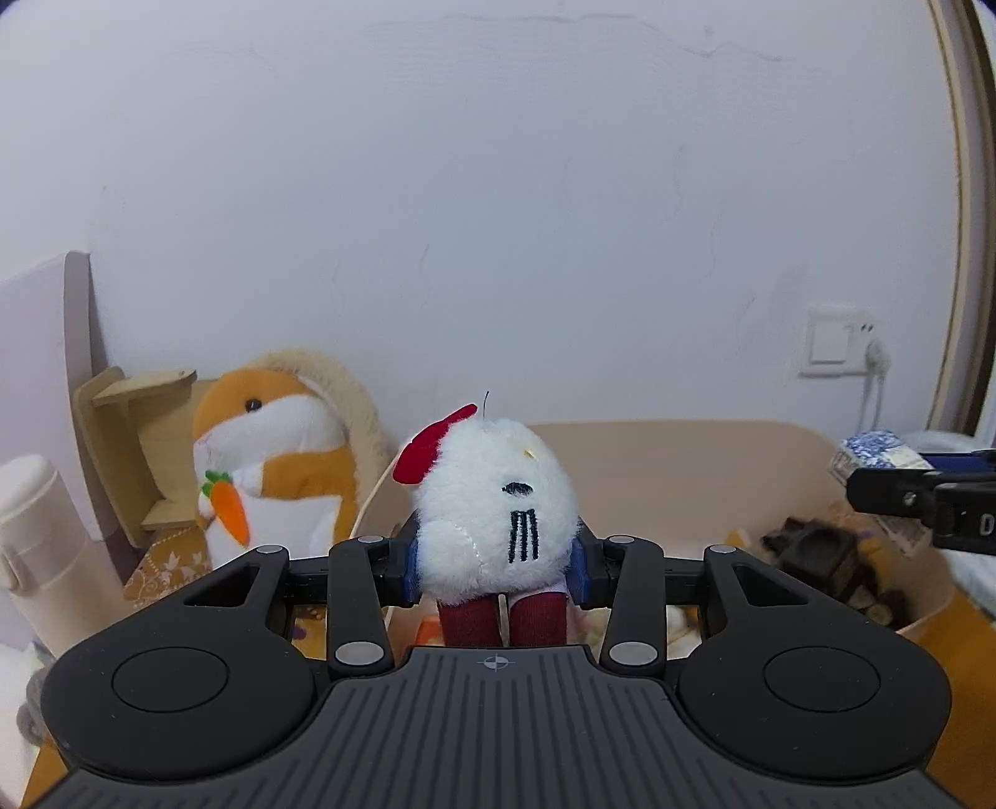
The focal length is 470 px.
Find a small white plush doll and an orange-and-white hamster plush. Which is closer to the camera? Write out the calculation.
Small white plush doll: at (494, 508), depth ~ 12.1 cm
Orange-and-white hamster plush: at (273, 453), depth ~ 26.7 cm
Compare the depths: 12.1 < 26.7
Closer to the camera: small white plush doll
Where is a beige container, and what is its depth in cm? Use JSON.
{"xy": [685, 453], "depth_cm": 31.2}
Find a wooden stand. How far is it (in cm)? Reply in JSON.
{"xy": [125, 448], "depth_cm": 36.0}
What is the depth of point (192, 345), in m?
0.38
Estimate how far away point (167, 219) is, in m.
0.33
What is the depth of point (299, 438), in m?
0.28
